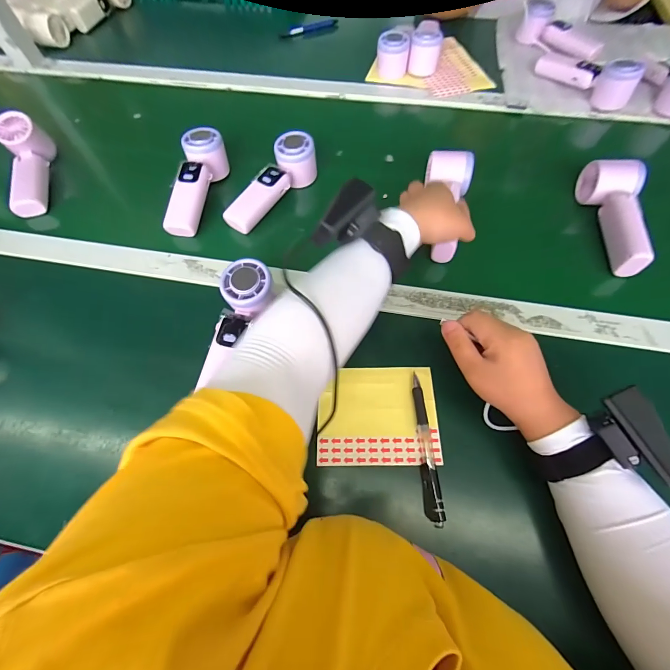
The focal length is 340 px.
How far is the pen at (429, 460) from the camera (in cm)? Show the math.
Edge pixels: (413, 374), (440, 527)
Real size across the line of sight: about 15.1 cm
Size in pixels = sqrt((440 - 413)^2 + (527 - 374)^2) = 155 px
Distance from the camera = focal length * real size / size in pixels = 340 * 15.1 / 155 = 33.1 cm
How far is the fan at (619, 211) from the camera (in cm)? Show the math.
Edge pixels: (608, 159), (619, 277)
Real size across the line of sight: about 15.0 cm
Size in pixels = sqrt((619 - 608)^2 + (277 - 159)^2) = 119 px
Distance from the camera = focal length * real size / size in pixels = 340 * 15.0 / 119 = 42.9 cm
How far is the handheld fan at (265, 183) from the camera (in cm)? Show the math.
Edge pixels: (311, 136), (241, 233)
Real size across the line of sight: about 16.8 cm
Size in pixels = sqrt((311 - 241)^2 + (233 - 136)^2) = 120 px
Distance from the camera = focal length * real size / size in pixels = 340 * 16.8 / 120 = 47.6 cm
